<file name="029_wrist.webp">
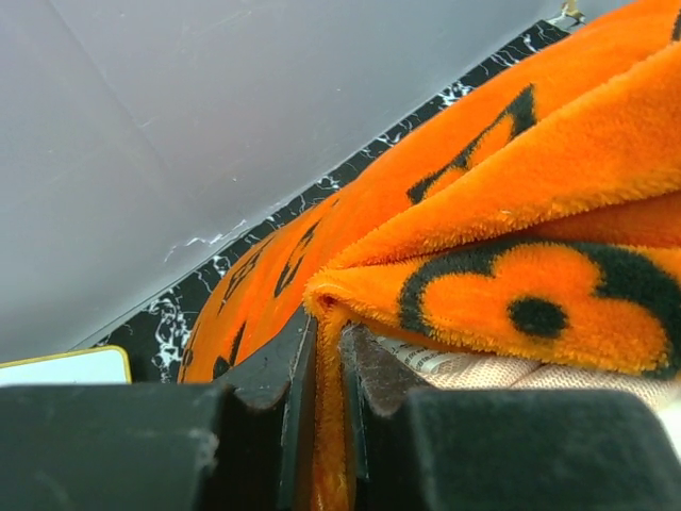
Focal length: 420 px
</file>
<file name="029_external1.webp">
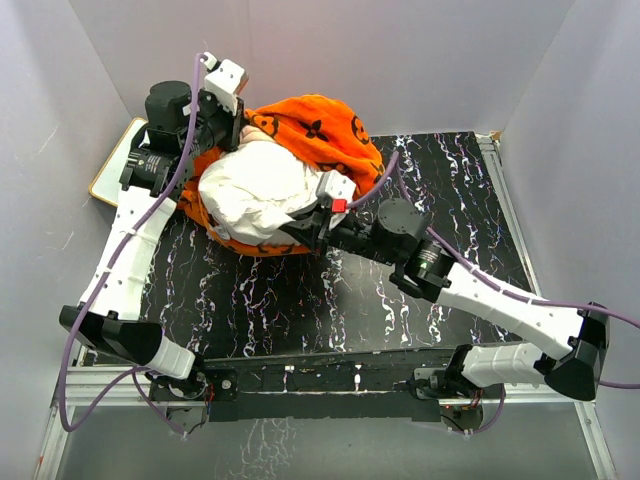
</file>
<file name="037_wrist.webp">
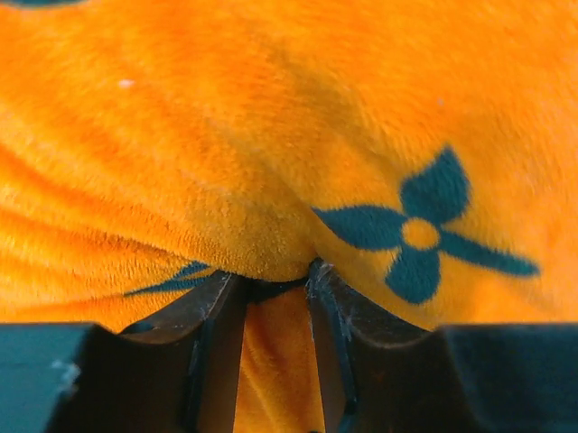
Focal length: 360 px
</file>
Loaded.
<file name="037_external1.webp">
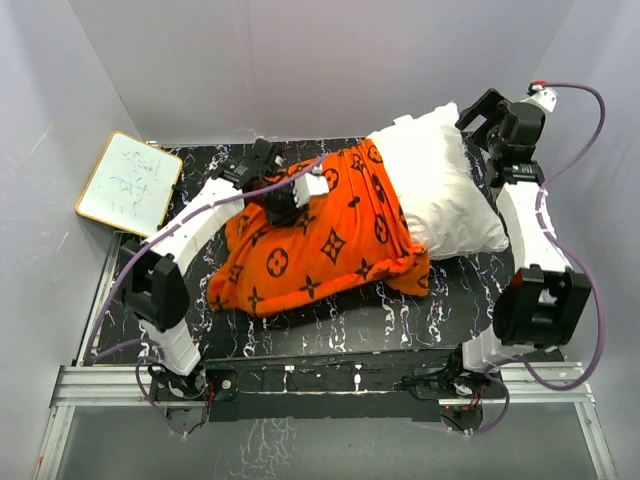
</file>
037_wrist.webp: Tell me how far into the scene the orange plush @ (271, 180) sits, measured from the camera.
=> From where the picture was taken, the orange plush @ (271, 180) is about 0.120 metres away.
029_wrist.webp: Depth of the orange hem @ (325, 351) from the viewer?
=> Measured from the camera, the orange hem @ (325, 351) is 0.114 metres away.
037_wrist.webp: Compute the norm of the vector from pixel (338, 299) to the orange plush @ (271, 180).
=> Pixel (338, 299) and the orange plush @ (271, 180) are 0.047 metres apart.
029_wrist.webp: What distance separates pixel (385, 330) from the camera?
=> From where the picture was taken, pixel (385, 330) is about 0.116 metres away.
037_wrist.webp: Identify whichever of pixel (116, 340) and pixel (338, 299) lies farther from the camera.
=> Of pixel (116, 340) and pixel (338, 299), the camera is farther from pixel (338, 299).
